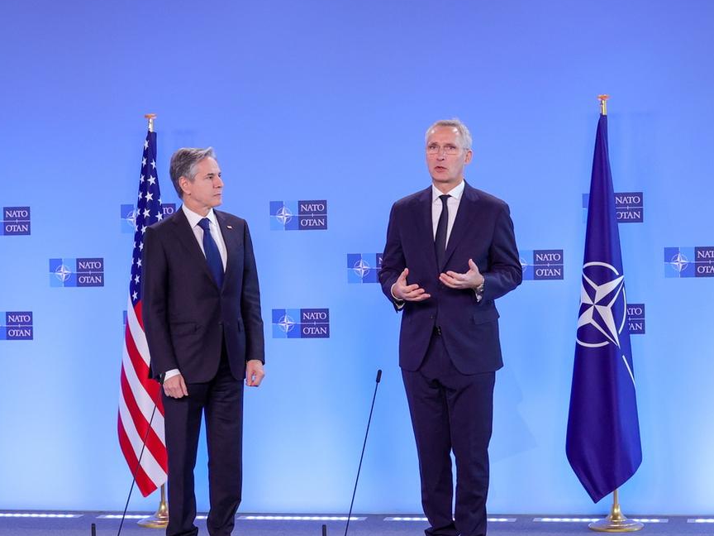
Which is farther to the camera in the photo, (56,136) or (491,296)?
(56,136)

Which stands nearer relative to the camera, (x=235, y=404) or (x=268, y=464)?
(x=235, y=404)

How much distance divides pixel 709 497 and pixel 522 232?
5.16 ft

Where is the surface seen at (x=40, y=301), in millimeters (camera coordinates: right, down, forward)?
(-1689, 179, 5661)

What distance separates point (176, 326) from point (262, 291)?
1232mm

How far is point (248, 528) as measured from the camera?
5128mm

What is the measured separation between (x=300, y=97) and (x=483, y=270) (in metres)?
1.79

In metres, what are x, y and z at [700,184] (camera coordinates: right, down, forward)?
(1.66, -0.41, 5.11)

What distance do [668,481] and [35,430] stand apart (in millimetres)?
3291

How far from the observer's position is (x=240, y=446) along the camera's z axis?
440 cm

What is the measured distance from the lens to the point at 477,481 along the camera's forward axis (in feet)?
13.3

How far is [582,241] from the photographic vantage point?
17.1 ft

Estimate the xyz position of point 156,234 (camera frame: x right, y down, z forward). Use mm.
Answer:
(-813, -136, 4298)

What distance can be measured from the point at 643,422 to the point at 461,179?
178cm

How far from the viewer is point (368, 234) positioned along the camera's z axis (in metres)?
5.39

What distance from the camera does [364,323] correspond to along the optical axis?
17.7 ft

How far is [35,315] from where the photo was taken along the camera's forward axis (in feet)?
18.6

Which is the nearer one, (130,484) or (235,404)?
(235,404)

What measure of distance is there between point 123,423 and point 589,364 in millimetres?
2275

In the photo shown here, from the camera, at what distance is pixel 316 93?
546cm

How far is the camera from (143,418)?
5.17 metres
